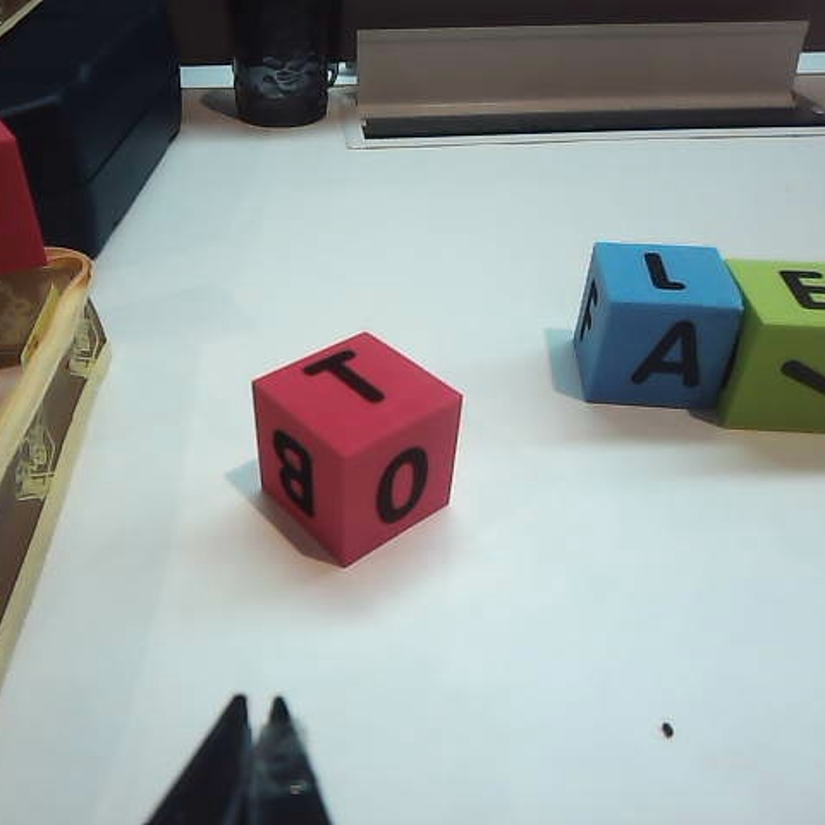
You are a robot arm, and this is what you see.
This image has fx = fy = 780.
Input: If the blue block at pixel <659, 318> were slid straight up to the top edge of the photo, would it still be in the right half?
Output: yes
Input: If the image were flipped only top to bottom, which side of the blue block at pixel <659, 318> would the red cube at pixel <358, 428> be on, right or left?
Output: left
